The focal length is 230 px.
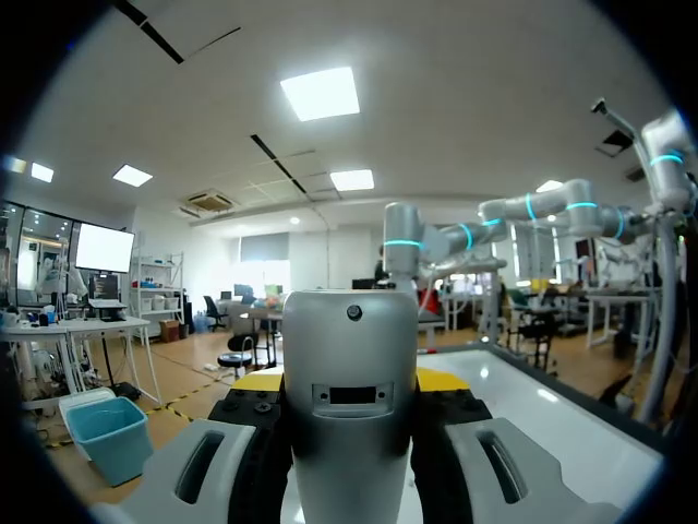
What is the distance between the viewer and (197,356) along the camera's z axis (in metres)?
2.607

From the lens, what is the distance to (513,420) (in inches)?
10.10

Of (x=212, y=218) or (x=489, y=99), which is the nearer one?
(x=489, y=99)

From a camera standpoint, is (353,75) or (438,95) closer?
(353,75)

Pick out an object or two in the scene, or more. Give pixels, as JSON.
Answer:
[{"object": "probe", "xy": [352, 350]}]

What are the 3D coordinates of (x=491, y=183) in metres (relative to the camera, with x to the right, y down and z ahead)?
(2.327, -1.466, 3.237)

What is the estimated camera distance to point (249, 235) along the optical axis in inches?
208.40

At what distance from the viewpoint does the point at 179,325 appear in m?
3.366

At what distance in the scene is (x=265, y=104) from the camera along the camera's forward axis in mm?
1588

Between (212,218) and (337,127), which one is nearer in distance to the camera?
(337,127)

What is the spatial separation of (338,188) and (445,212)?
2346 millimetres

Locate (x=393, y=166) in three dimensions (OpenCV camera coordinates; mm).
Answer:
(543, -1453, 2981)

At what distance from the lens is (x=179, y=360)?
227.5 centimetres

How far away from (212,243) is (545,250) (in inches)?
302.42

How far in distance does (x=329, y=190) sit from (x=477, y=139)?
8.190ft

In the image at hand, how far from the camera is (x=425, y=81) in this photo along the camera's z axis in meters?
1.395

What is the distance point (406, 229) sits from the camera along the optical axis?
572 mm

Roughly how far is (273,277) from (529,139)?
5.482 m
